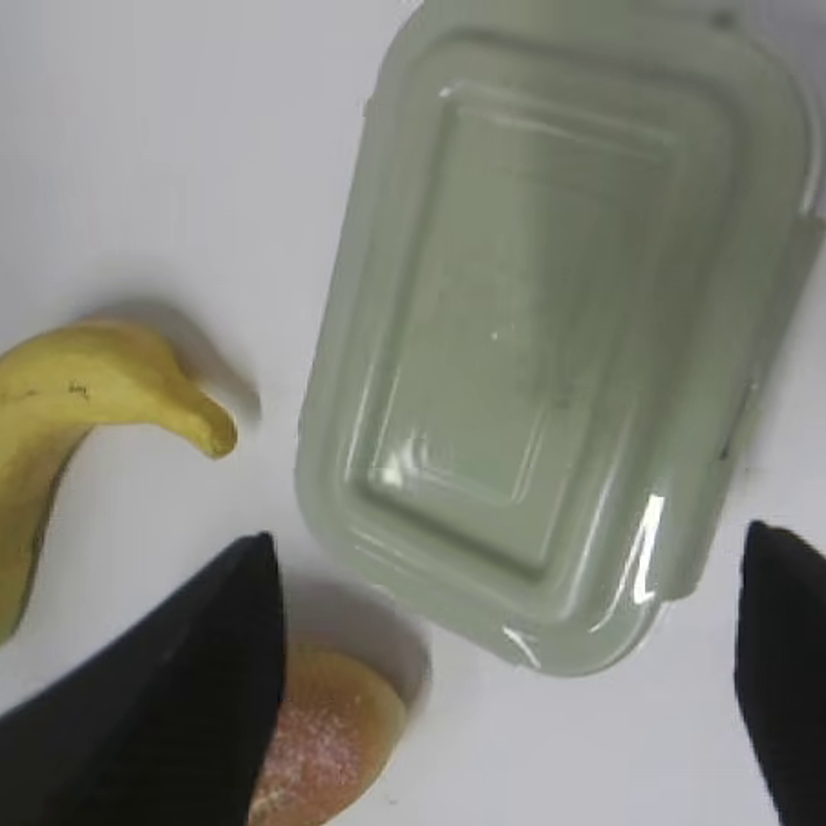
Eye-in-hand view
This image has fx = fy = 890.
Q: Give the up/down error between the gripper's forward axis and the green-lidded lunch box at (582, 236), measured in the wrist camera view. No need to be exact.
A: Up by 3 centimetres.
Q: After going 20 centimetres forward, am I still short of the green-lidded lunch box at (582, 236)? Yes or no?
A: No.
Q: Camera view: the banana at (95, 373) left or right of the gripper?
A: Left.
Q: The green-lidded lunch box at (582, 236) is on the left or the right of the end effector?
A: Right.
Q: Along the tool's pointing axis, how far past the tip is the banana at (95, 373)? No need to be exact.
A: 17 centimetres.
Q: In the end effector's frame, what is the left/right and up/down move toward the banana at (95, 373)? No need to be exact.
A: Left by 13 centimetres, down by 4 centimetres.
